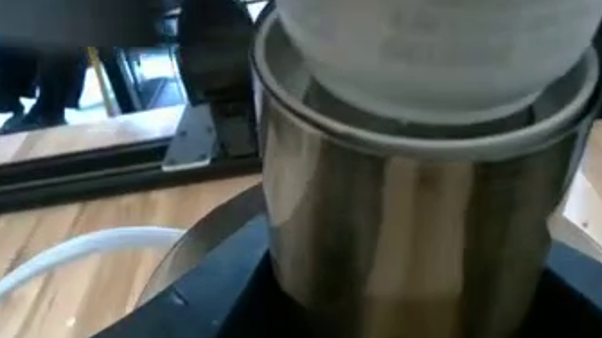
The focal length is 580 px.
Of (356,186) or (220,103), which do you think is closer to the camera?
(356,186)

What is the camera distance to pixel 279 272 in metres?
0.08

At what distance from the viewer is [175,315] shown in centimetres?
6.9

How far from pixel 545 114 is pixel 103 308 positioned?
483mm

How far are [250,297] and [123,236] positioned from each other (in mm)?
487

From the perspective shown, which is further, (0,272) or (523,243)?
(0,272)

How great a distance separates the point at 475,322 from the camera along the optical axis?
0.07m

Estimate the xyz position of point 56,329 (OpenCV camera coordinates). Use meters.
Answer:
(-0.195, 0.128, 0.476)

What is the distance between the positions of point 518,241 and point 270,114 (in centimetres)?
3.2

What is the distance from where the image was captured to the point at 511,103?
0.06 metres

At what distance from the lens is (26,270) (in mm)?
546

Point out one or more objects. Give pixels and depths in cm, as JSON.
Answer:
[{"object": "silvery metal cylinder", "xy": [417, 268], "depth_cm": 6.6}]

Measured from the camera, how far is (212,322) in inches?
2.67

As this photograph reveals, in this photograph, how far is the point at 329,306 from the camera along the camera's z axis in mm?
74

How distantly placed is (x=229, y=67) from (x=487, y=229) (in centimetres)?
48.3

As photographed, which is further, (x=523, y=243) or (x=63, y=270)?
(x=63, y=270)

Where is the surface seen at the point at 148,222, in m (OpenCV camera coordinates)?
(-0.148, 0.051, 0.574)

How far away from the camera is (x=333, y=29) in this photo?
2.19 inches
